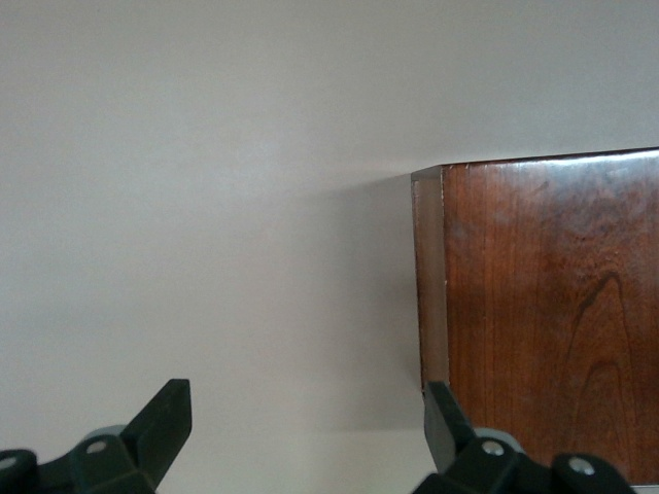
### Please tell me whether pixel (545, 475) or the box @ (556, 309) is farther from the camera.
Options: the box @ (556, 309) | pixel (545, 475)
the box @ (556, 309)

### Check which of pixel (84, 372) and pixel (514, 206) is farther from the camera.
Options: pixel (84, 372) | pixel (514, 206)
pixel (84, 372)

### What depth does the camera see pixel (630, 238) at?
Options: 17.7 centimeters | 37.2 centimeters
37.2 centimeters

